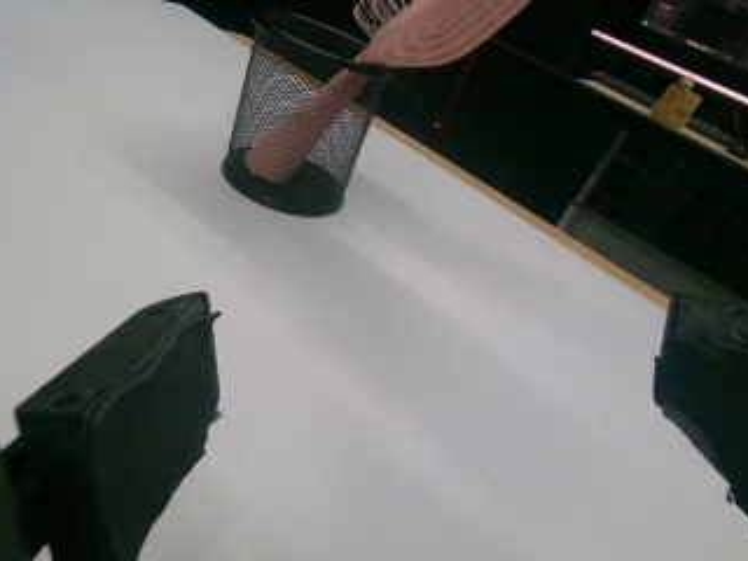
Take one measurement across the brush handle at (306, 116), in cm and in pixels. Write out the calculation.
Physical size: about 8.3 cm
Edges: (259, 175), (345, 70)
Apparent size = sqrt((345 - 259)^2 + (175 - 70)^2) = 136 px
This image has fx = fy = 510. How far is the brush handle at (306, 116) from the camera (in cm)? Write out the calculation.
Depth = focal length * physical size / apparent size = 510 * 8.3 / 136 = 31.1 cm
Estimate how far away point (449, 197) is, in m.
0.45
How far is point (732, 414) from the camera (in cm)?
7.4
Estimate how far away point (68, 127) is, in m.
0.30
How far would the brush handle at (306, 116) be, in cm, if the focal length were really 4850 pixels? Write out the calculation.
Depth = focal length * physical size / apparent size = 4850 * 8.3 / 136 = 296.0 cm
